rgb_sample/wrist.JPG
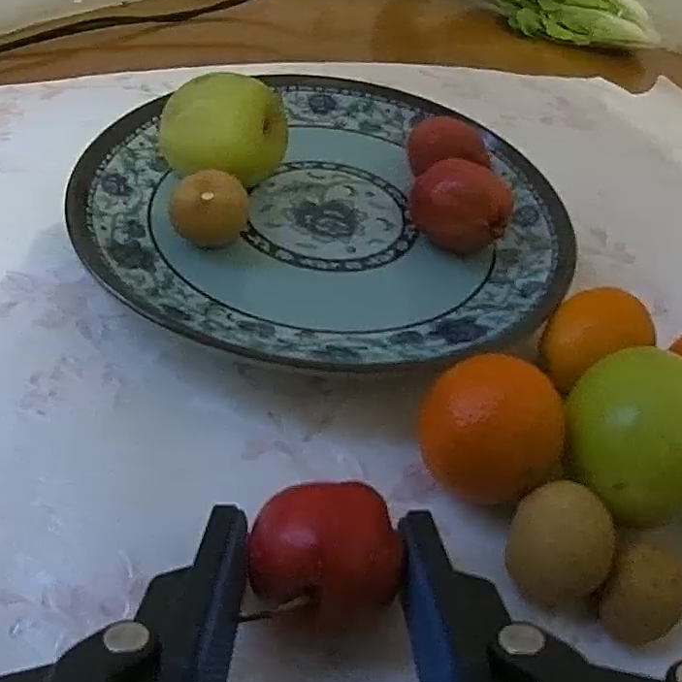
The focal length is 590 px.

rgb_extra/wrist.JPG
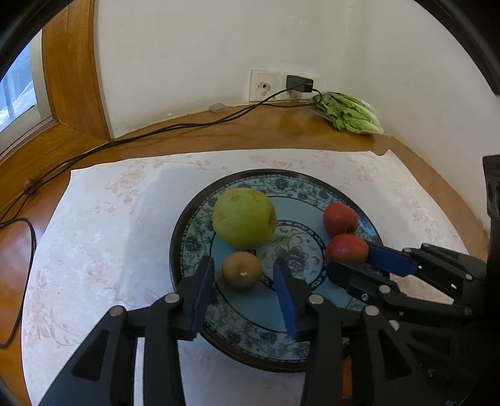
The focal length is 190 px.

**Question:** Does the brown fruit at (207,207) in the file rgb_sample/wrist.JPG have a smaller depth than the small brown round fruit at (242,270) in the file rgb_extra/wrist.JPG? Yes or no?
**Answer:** no

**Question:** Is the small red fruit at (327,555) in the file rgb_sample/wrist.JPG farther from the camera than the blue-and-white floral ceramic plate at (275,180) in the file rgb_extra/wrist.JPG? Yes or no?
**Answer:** no

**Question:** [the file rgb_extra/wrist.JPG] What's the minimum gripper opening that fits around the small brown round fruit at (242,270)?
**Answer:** approx. 1.0 inches

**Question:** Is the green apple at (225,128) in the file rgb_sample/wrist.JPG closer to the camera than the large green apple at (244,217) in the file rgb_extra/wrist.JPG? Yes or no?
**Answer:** no

